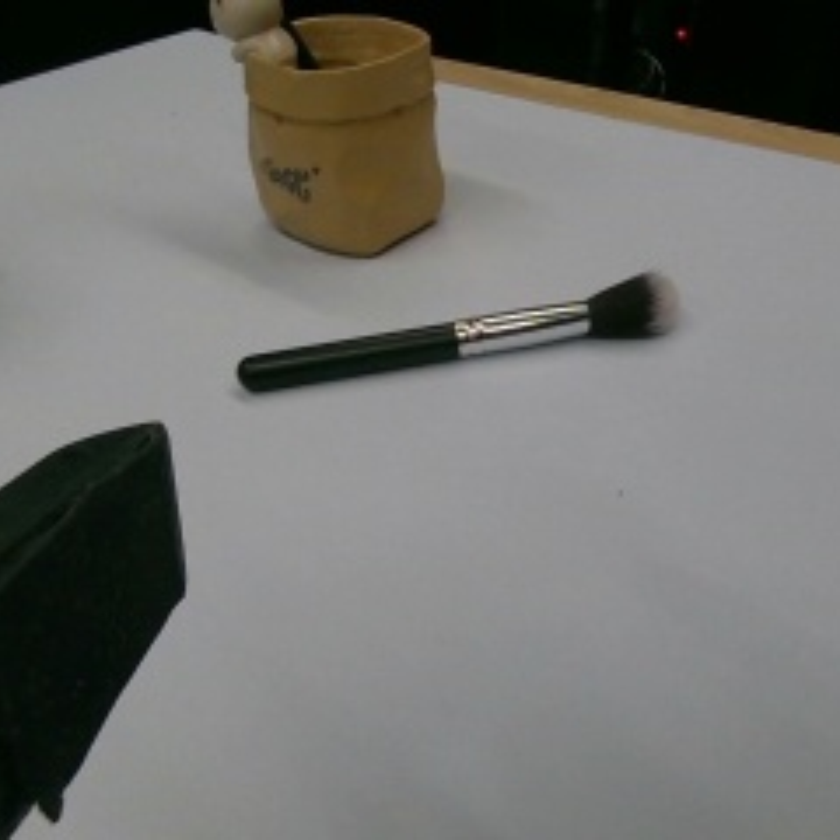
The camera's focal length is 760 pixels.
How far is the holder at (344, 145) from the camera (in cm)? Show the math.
True size ≈ 7.9 cm
Edges: (248, 149), (436, 124)
Size in the image = √((436 − 248)² + (149 − 124)²) = 190 px
Depth = focal length × true size / size in the image = 760 × 7.9 / 190 = 31.6 cm
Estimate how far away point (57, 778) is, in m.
0.065
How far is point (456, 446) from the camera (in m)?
0.231
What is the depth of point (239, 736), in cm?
16.4
